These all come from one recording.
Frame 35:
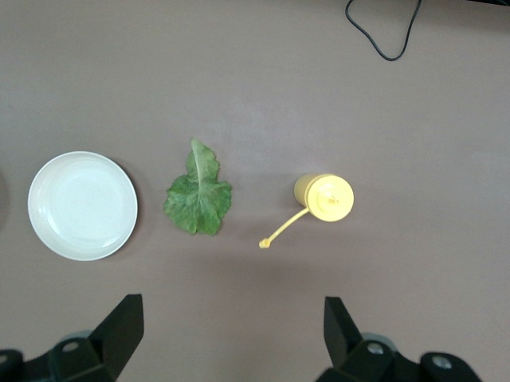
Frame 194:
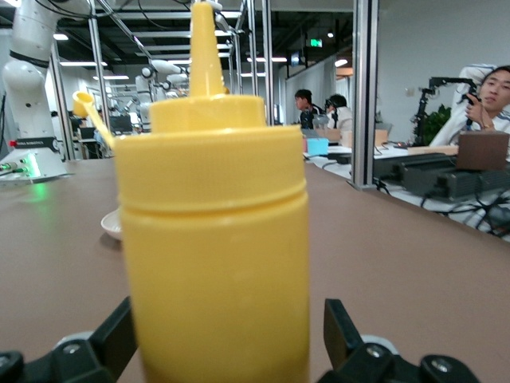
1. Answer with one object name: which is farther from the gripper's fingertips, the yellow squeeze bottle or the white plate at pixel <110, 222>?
white plate
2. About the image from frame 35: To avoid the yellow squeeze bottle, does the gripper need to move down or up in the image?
down
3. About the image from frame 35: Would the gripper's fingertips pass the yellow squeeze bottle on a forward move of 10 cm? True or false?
False.
